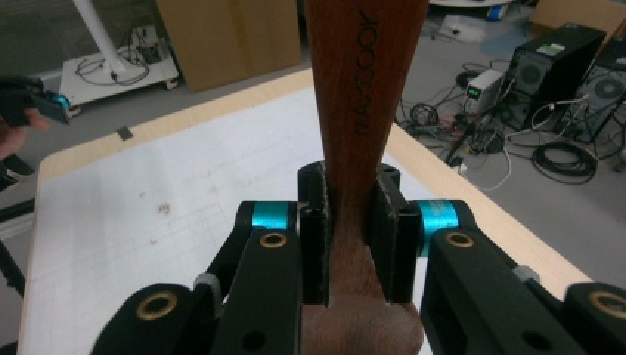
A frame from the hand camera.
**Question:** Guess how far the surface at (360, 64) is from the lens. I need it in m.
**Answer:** 0.06 m

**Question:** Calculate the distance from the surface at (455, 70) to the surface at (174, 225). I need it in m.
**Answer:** 2.01 m

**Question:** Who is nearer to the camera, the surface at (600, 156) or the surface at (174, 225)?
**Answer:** the surface at (174, 225)

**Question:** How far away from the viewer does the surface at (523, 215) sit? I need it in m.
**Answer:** 1.20 m

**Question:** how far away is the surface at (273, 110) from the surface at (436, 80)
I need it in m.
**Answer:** 1.58 m

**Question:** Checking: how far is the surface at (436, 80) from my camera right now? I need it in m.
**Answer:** 1.91 m

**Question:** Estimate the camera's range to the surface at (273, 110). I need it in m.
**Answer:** 0.62 m

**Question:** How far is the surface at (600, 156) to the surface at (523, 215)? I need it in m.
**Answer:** 0.54 m

